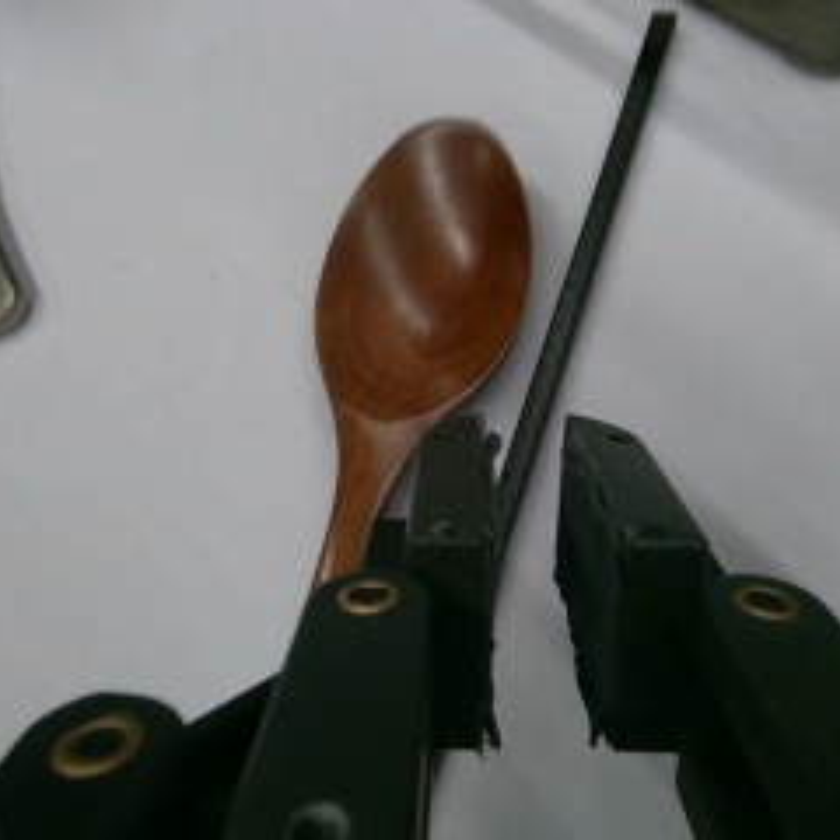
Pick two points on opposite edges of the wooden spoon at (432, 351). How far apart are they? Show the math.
Real span ≈ 3.6 cm
Edge pixels: (316, 351), (505, 351)
Span in the image = 505 − 316 = 189 px
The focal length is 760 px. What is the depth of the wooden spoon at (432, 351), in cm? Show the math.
Depth = focal length × real span ÷ span in the image = 760 × 3.6 ÷ 189 = 14.5 cm
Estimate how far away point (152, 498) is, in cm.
14.8
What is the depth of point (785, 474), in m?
0.133
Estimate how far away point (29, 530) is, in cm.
14.9
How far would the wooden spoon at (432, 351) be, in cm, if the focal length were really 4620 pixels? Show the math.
Depth = focal length × real span ÷ span in the image = 4620 × 3.6 ÷ 189 = 88.0 cm
